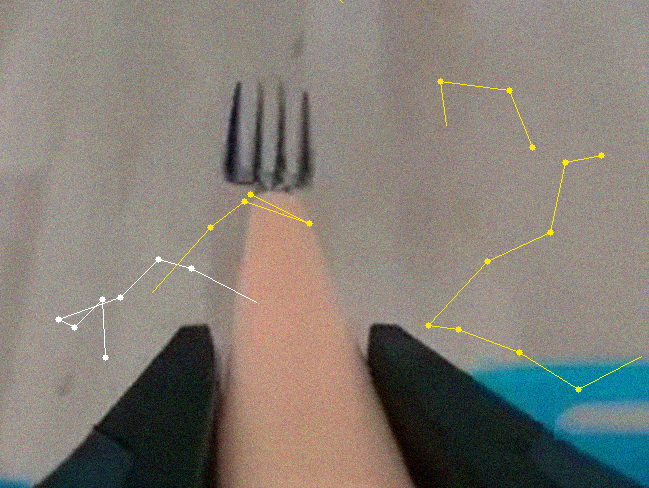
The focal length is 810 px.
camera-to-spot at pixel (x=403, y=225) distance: 0.398 metres
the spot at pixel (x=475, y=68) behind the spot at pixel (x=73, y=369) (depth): 0.081 metres
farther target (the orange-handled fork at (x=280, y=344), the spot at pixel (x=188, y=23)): the spot at pixel (x=188, y=23)
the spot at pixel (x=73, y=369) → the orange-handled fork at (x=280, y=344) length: 0.296 metres
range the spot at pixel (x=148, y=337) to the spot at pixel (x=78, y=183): 0.103 metres
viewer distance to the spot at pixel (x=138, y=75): 0.458 metres
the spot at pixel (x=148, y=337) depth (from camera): 0.373 metres
